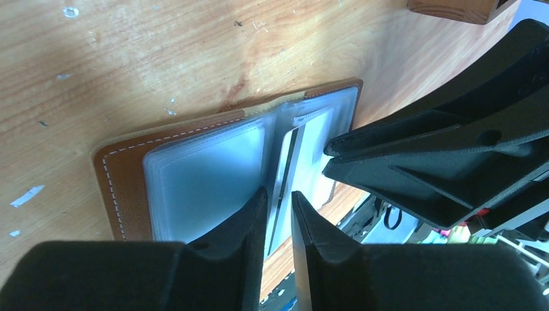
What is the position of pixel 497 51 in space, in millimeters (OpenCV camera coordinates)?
(112, -55, 141)

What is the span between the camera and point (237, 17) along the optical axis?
10.2cm

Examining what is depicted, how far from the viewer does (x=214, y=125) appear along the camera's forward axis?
117mm

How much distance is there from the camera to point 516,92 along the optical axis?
0.142 meters

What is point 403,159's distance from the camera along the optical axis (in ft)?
0.474

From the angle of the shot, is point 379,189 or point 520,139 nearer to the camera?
point 520,139

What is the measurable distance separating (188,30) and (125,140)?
0.042 m

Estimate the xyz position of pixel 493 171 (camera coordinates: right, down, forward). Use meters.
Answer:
(0.108, 0.006, 0.139)

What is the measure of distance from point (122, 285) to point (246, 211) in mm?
76

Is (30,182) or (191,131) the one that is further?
(191,131)

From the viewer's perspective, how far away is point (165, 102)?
0.322 feet

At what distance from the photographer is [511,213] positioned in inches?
5.78

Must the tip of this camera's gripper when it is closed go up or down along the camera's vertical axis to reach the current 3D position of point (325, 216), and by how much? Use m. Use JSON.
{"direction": "down", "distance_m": 0.037}

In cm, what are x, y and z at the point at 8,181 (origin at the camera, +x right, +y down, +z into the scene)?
(-7.5, 0.6, 7.7)

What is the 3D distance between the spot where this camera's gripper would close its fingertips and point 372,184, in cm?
5.7

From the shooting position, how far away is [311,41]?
13.6 cm

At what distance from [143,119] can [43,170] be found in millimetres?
32

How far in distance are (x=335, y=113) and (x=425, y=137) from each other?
0.052m

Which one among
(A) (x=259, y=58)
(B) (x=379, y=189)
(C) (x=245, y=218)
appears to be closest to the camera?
(C) (x=245, y=218)

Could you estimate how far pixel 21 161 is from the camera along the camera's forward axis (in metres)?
0.077

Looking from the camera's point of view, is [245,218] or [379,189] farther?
[379,189]

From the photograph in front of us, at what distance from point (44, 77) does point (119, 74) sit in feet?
0.059

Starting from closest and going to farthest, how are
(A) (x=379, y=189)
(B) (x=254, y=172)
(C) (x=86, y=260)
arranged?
(C) (x=86, y=260)
(B) (x=254, y=172)
(A) (x=379, y=189)

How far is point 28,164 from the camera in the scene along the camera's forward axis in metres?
0.078

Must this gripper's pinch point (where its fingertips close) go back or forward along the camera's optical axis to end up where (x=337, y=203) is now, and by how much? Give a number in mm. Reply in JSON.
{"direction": "forward", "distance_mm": 121}

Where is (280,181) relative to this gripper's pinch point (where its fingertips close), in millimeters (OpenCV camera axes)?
(1, -6, 8)

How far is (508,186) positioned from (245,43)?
138 millimetres
